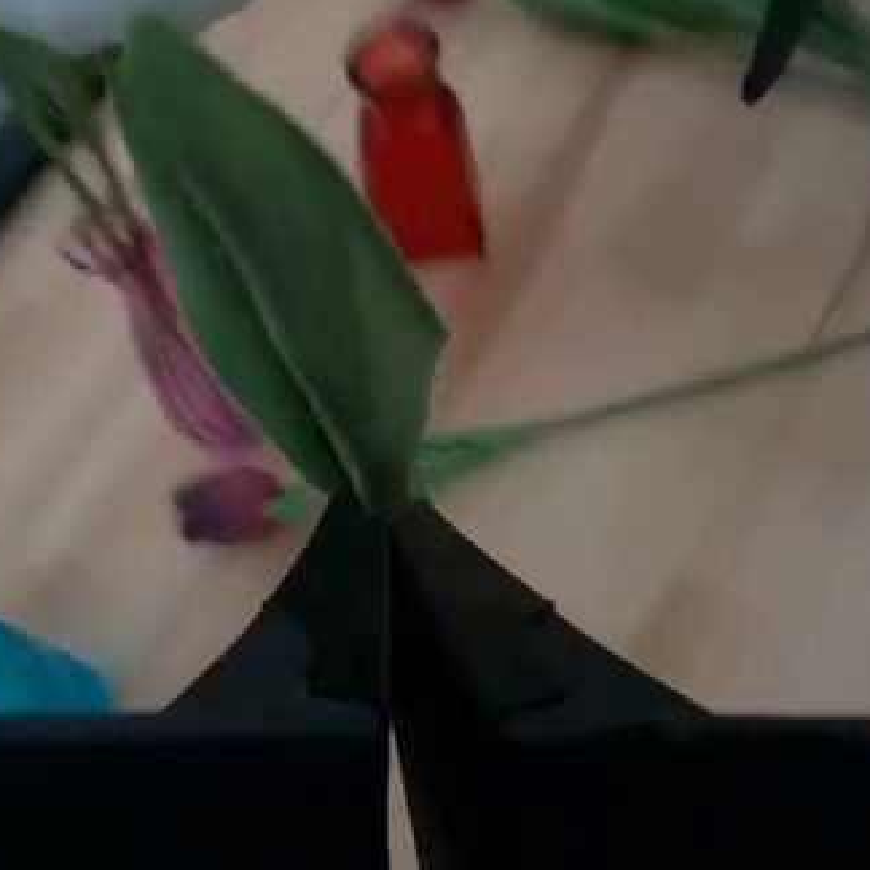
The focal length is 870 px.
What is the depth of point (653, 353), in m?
0.364
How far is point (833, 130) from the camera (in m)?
0.379
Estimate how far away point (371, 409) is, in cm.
10.4
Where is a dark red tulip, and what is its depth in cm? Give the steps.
Position in the image: (229, 500)
Edges: (175, 506), (272, 506)
Size in the image = 272 - 175 = 97 px
True size: about 4.2 cm
Depth = focal length * true size / size in the image = 870 * 4.2 / 97 = 37.7 cm
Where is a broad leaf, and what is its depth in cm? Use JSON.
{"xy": [358, 452], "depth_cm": 10.3}
